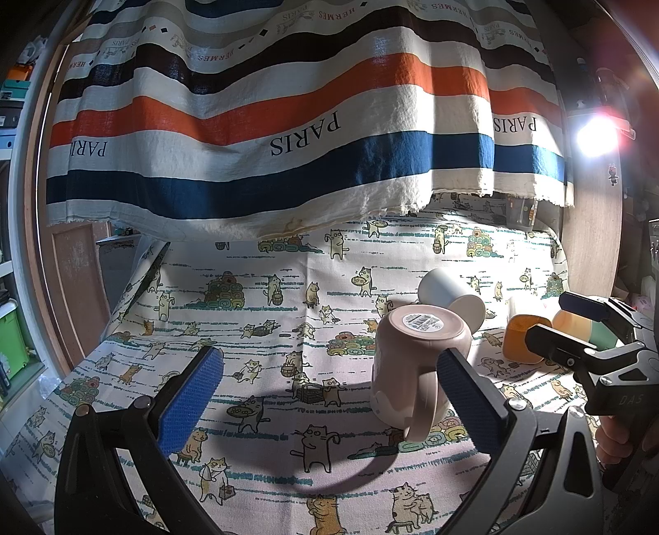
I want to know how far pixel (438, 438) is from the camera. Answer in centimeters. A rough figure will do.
About 17cm.
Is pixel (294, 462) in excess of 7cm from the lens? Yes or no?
Yes.
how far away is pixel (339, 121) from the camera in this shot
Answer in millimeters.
About 314mm.
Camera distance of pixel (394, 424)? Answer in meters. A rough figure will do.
About 0.18m.
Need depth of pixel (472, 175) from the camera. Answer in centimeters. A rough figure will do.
About 36cm.
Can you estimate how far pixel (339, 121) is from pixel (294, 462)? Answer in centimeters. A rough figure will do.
About 40cm.
